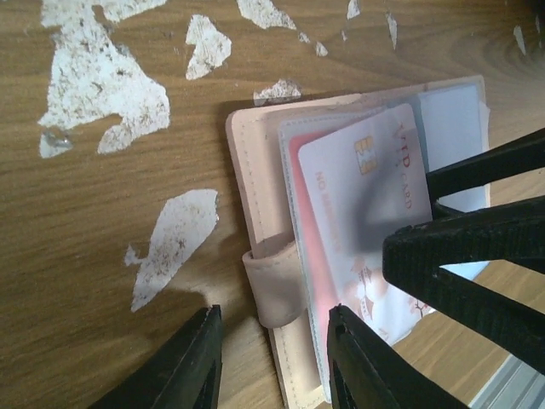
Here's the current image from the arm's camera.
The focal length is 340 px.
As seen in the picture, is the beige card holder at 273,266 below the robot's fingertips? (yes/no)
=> no
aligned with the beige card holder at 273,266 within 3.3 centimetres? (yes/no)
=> yes
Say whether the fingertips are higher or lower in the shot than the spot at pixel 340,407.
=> higher
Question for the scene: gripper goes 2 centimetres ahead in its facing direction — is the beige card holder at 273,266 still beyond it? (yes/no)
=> no
